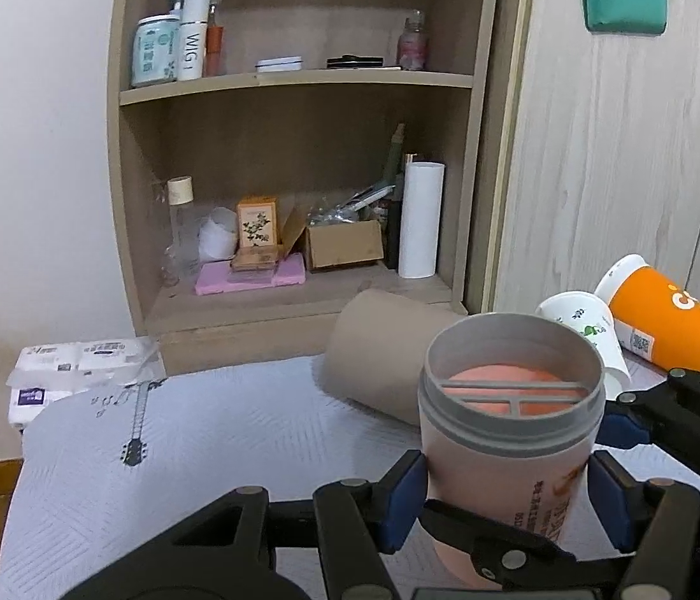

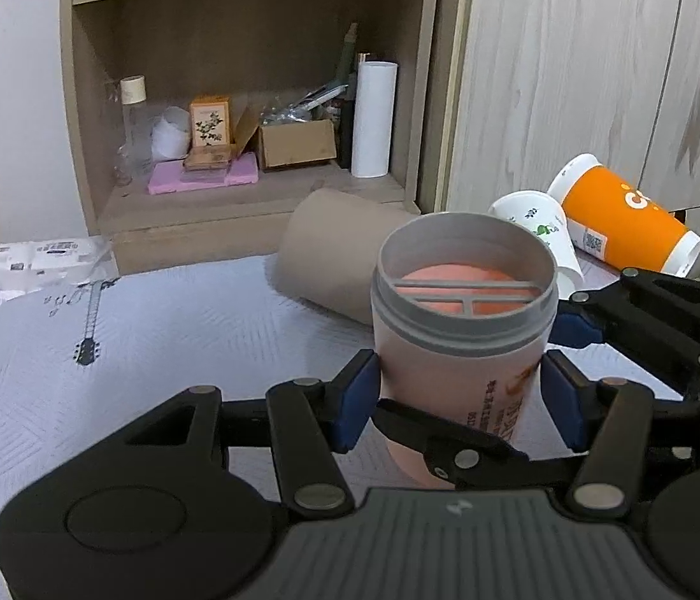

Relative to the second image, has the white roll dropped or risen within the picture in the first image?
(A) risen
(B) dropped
(B) dropped
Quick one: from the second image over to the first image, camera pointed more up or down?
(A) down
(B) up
(B) up
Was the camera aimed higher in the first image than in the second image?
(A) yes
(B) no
(A) yes
